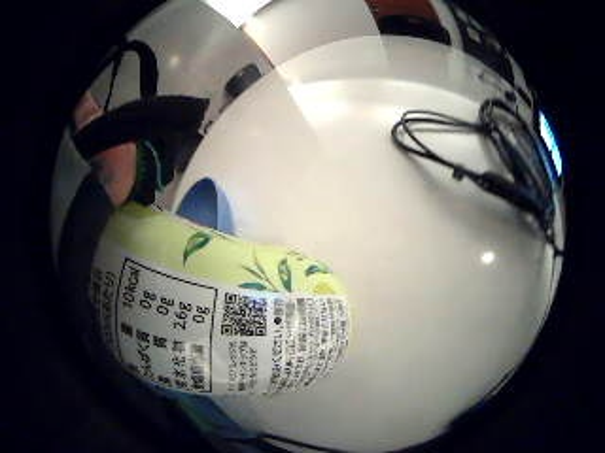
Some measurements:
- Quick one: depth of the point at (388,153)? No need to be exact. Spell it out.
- one hundred one millimetres
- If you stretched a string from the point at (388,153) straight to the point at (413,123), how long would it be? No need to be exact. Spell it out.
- forty-nine millimetres
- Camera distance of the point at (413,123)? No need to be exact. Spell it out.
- ninety-seven millimetres
